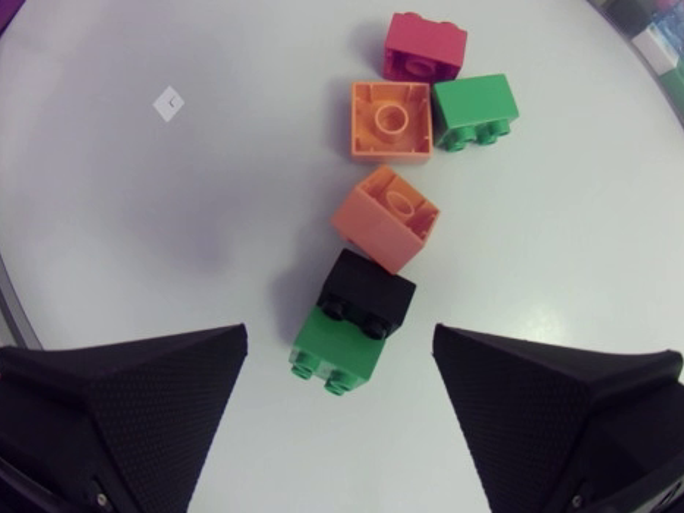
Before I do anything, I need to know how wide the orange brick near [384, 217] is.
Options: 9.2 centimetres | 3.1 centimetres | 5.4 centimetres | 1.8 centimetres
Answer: 3.1 centimetres
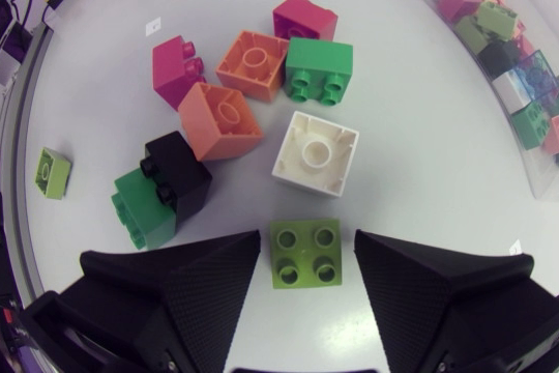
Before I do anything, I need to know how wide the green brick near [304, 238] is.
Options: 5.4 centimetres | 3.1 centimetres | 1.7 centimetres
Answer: 3.1 centimetres
